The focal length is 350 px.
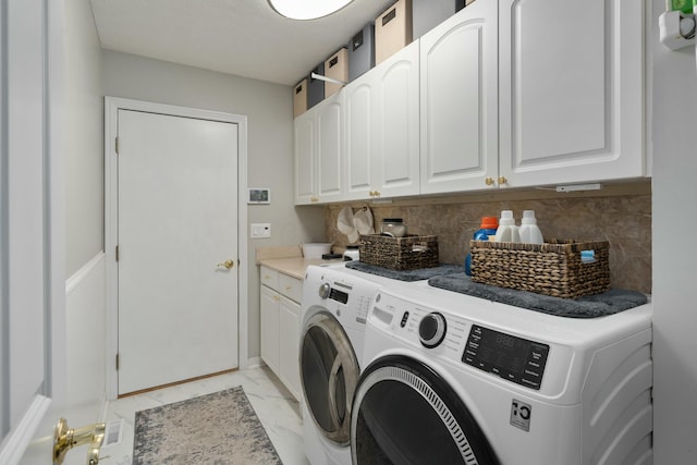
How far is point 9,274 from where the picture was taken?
40 cm

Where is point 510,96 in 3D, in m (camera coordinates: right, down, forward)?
(0.59, -0.49, 1.26)

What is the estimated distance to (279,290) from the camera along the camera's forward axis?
2459mm

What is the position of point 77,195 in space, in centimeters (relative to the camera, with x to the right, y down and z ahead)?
(-115, -16, 146)

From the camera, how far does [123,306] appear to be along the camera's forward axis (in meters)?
2.41

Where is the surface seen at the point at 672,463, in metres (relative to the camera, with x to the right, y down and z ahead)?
(0.78, 0.56, 0.84)

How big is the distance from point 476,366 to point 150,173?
2.51m

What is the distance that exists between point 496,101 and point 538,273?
26.3 inches

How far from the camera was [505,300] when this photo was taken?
1033 mm

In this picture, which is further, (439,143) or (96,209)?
(96,209)

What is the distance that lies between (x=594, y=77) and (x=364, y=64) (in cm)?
133

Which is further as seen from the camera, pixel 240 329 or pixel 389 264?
pixel 240 329

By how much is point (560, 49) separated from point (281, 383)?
2576mm

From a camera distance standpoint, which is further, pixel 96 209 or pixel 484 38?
pixel 96 209

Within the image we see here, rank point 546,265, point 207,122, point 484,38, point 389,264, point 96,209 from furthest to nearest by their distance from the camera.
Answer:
point 207,122
point 96,209
point 389,264
point 484,38
point 546,265

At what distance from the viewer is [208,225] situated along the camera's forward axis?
105 inches

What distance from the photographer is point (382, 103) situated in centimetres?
189

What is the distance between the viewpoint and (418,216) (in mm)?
2141

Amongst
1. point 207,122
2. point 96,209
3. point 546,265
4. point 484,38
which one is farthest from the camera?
point 207,122

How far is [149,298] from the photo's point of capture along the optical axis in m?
2.49

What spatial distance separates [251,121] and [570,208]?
2381 mm

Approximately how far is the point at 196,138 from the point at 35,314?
2405 mm

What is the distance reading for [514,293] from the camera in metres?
1.06
